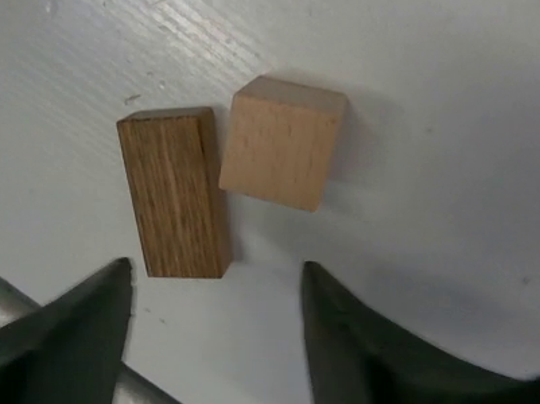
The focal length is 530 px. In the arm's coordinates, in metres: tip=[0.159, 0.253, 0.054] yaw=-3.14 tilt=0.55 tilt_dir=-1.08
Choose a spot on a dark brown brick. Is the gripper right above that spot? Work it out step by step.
Dark brown brick: at (174, 193)
Spot straight below the gripper: (256, 211)
Gap right in the picture ≈ -0.025 m
Gap up in the picture ≈ 0.010 m
Picture right, in the arm's axes = (cos(yaw), sin(yaw)) = (cos(-3.14), sin(-3.14)) = (-1.000, -0.002)
Picture up, in the arm's axes = (-sin(yaw), cos(yaw)) = (0.002, -1.000)
Move = gap right × picture right + gap up × picture up = -0.025 × (-1.000, -0.002) + 0.010 × (0.002, -1.000) = (0.025, -0.010) m
New position = tip + move = (0.159, 0.253) + (0.025, -0.010) = (0.184, 0.243) m
Distance to move = √(0.025² + (-0.010)²) = 0.027 m
Lined up (within 0.02 m)? 0.027 ≥ 0.02, so no
